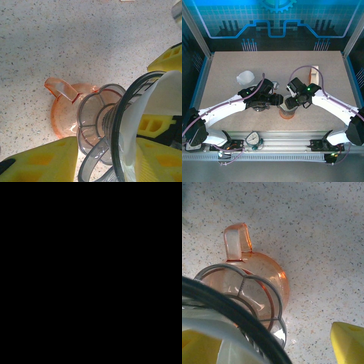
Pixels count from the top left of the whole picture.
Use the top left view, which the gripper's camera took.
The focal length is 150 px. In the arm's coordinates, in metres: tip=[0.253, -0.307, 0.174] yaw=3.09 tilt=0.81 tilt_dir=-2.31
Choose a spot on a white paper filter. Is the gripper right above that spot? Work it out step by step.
White paper filter: at (167, 94)
Spot straight below the gripper: (47, 123)
Offset right in the image ~ 0.070 m
Offset up in the image ~ 0.036 m
Image right, in the arm's axes = (cos(yaw), sin(yaw)) = (cos(3.09), sin(3.09)) = (-0.999, 0.052)
Image up, in the arm's axes = (-sin(yaw), cos(yaw)) = (-0.052, -0.999)
Move = offset right * image right + offset up * image up = 0.070 * (-0.999, 0.052) + 0.036 * (-0.052, -0.999) = (-0.072, -0.032) m
Goal = tip + move = (0.253, -0.307) + (-0.072, -0.032) = (0.181, -0.339) m
Distance to move = sqrt((-0.072)**2 + (-0.032)**2) = 0.079 m
Lined up (within 0.02 m)? 0.079 >= 0.02, so no
